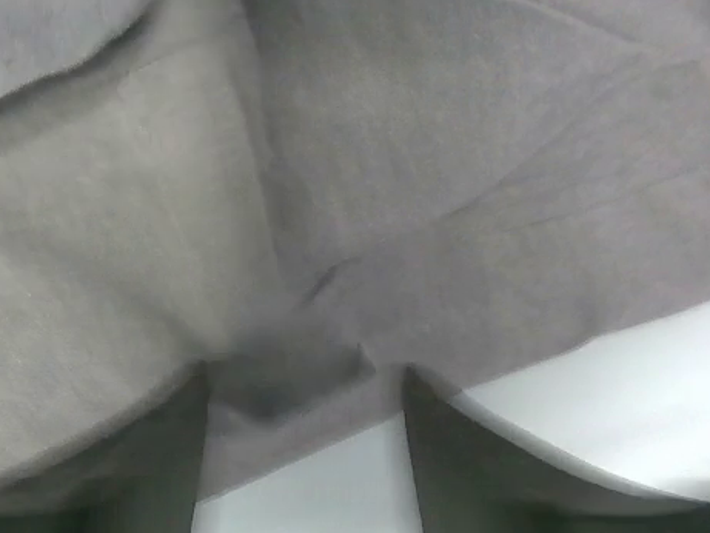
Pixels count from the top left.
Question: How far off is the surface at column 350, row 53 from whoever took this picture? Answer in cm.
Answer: 21.4

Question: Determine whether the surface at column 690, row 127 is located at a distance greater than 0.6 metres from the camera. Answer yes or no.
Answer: No.

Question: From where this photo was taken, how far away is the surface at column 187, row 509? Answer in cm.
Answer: 12.2

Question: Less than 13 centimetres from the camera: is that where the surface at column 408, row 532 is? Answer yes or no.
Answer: No.

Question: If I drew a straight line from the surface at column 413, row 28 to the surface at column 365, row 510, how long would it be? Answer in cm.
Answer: 17.9

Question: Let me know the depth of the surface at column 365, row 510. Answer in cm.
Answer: 22.5

